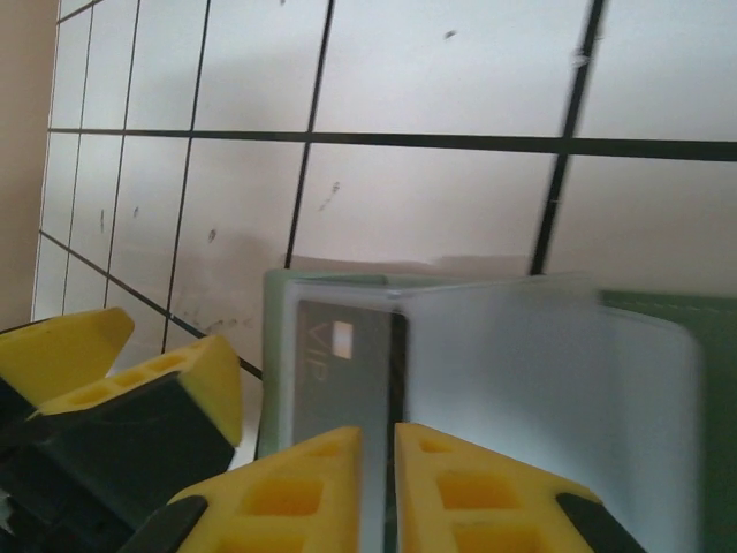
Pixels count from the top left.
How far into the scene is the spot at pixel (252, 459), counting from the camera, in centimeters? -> approximately 19.8 cm
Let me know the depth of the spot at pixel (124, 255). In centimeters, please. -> approximately 30.2 cm
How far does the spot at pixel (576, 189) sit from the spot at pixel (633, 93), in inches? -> approximately 0.9 in
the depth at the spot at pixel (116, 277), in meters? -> approximately 0.311 m
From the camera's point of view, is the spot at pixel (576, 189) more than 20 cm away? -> no
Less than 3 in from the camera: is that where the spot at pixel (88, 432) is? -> no
